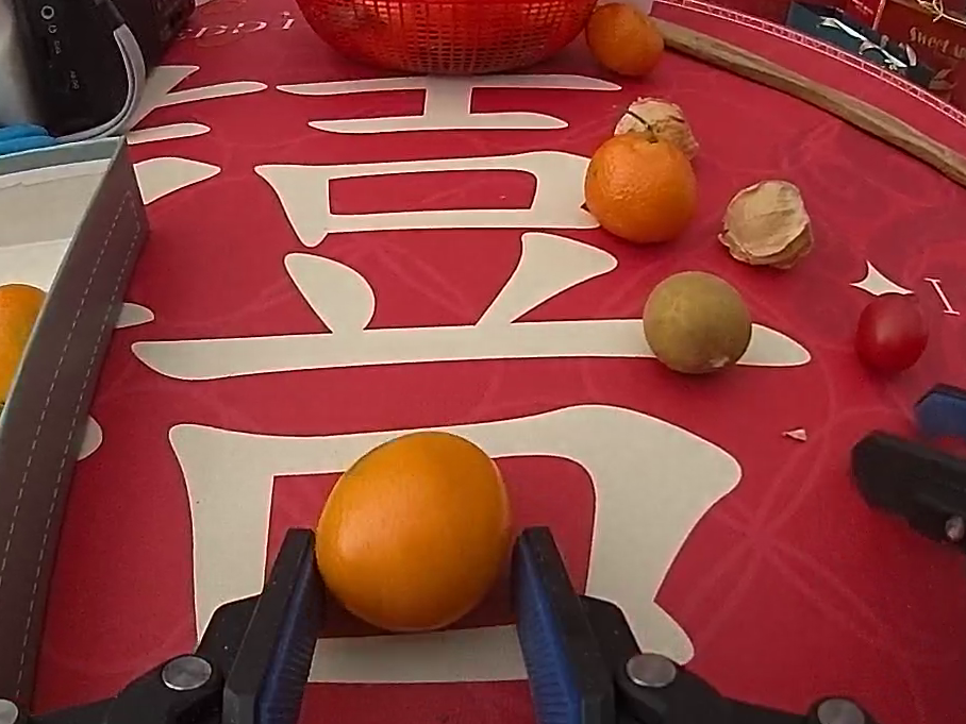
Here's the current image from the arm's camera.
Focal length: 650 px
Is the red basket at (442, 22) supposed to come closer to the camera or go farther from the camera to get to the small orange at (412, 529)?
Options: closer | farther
closer
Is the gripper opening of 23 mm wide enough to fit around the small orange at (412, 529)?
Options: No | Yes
No
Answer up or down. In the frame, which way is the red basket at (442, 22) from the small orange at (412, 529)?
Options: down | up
up
